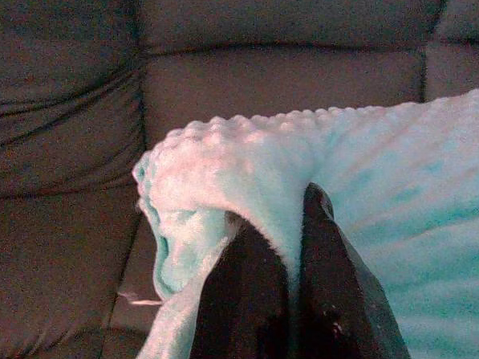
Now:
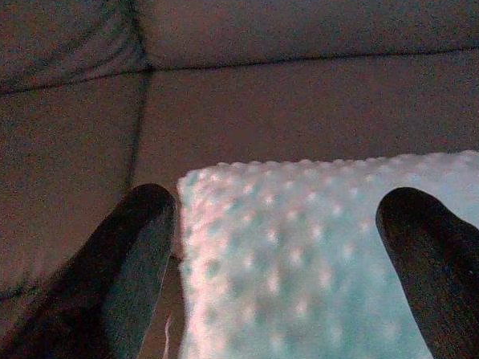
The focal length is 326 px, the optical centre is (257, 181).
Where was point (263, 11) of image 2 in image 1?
hidden
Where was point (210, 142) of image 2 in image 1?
hidden
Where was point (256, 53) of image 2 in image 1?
hidden
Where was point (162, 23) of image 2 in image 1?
hidden
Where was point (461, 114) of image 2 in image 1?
hidden
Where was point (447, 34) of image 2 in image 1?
hidden
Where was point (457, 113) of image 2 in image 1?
hidden
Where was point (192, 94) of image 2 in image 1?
hidden
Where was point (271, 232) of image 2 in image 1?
hidden
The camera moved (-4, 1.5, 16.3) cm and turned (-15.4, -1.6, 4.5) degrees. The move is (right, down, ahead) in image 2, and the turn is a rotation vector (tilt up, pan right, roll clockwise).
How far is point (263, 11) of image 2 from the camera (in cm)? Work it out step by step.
Same point in image 1: hidden, so can't triangulate
Depth ≈ 41.7 cm
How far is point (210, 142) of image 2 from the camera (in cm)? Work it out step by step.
Same point in image 1: hidden, so can't triangulate
Depth ≈ 37.1 cm
